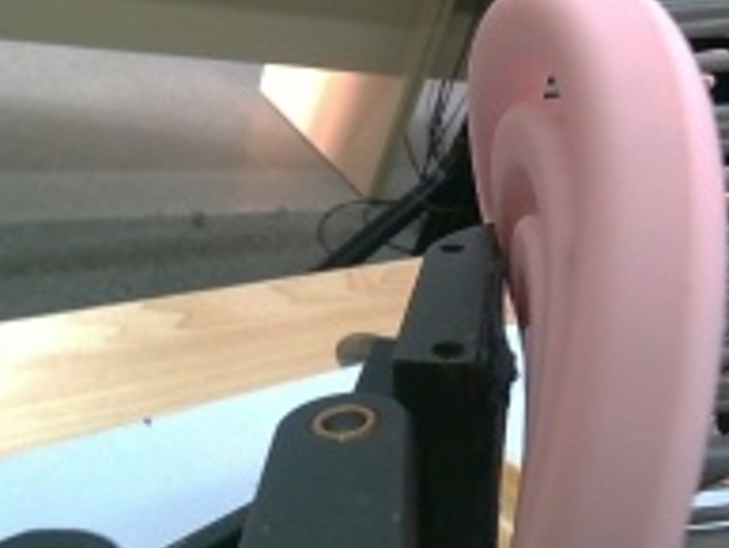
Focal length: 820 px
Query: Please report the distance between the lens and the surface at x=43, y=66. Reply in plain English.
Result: It's 2.12 m away.
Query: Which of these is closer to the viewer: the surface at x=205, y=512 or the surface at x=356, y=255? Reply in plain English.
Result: That would be the surface at x=205, y=512.
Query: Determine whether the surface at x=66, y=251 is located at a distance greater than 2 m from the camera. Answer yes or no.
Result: no
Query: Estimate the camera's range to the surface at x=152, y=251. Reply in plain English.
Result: Depth: 1.65 m.
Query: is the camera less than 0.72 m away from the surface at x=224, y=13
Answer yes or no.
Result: no
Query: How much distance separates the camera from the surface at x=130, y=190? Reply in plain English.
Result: About 1.80 m.
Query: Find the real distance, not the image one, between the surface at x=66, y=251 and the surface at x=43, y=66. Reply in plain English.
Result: Best guess: 0.73 m.
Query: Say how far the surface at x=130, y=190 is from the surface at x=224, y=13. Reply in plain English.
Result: About 0.43 m.
